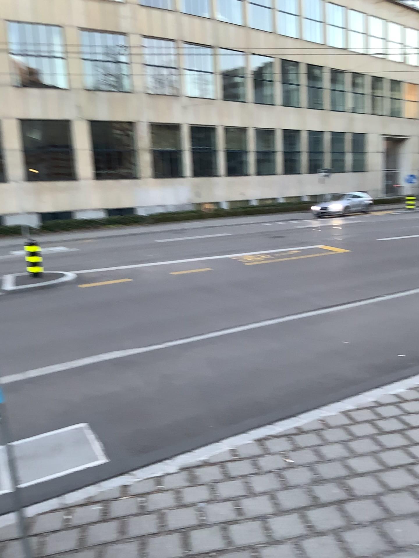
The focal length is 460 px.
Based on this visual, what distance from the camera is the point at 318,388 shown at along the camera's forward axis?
3.85 meters

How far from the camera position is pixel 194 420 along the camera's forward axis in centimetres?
344

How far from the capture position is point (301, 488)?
8.28 ft

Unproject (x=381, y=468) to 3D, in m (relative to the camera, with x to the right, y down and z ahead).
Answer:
(0.98, 1.11, 2.62)

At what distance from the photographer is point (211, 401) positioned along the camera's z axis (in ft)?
12.4

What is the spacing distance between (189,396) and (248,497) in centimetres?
146

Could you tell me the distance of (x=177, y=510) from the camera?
2.43 m

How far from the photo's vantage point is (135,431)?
11.0ft

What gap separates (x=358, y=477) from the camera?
257 cm

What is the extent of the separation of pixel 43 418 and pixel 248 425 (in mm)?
1643

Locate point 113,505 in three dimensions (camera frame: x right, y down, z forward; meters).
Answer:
(-0.52, 1.27, 2.52)

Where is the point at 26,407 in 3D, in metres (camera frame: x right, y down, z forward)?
(-1.54, 1.14, 3.90)

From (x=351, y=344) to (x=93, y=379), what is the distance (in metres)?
2.64

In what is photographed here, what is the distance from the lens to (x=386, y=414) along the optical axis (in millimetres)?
3266

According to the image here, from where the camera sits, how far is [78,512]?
2490mm
